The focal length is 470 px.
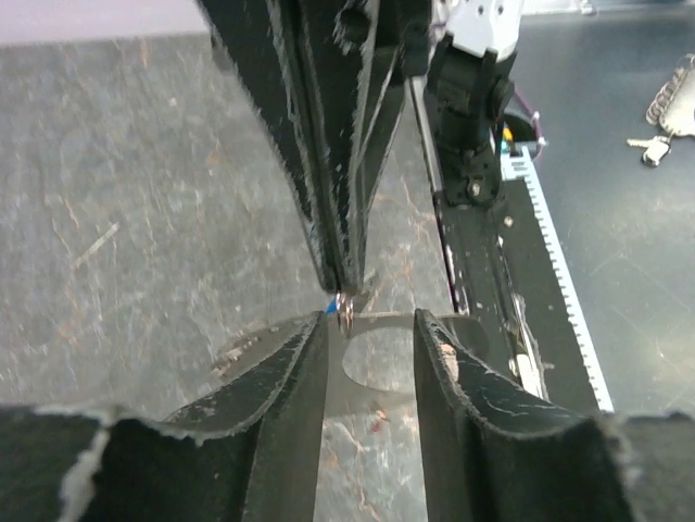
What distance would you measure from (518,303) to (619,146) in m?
0.273

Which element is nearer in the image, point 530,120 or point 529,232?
point 529,232

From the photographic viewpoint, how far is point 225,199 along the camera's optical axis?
56.9 cm

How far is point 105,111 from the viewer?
0.651 m

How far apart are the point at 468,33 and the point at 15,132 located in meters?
0.588

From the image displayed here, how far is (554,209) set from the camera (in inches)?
21.12

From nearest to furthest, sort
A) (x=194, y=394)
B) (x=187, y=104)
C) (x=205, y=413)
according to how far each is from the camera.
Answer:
(x=205, y=413), (x=194, y=394), (x=187, y=104)

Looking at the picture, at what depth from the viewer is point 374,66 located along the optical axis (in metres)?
0.145

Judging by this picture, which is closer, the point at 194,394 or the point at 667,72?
the point at 194,394

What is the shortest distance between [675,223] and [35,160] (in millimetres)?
784

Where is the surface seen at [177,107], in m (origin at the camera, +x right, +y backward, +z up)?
(-0.229, -0.649, 0.208)

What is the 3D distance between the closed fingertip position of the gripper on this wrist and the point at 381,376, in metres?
0.322

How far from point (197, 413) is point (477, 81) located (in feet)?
1.515

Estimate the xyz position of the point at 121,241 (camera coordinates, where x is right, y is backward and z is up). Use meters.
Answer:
(-0.256, -0.547, 0.021)

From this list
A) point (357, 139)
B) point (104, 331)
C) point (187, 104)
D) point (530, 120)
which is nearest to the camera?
point (357, 139)

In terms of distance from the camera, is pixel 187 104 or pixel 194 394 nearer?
pixel 194 394

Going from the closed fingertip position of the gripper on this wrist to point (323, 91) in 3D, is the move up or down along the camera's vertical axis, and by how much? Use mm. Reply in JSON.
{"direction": "up", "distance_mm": 62}

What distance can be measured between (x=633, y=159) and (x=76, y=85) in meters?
0.758

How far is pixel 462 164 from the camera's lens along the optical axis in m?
0.555

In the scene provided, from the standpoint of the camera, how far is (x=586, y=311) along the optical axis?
473 mm

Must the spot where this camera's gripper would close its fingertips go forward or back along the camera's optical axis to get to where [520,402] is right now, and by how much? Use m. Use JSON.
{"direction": "back", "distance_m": 0.070}

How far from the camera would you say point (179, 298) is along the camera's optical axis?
0.508 meters

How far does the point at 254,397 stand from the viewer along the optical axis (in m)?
0.085

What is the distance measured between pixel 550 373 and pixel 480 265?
132mm

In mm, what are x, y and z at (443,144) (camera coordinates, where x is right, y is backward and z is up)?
(118, -568, 143)

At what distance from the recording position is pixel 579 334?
0.462m

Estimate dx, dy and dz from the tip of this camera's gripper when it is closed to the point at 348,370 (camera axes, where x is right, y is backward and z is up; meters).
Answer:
(-0.006, -0.312, -0.088)
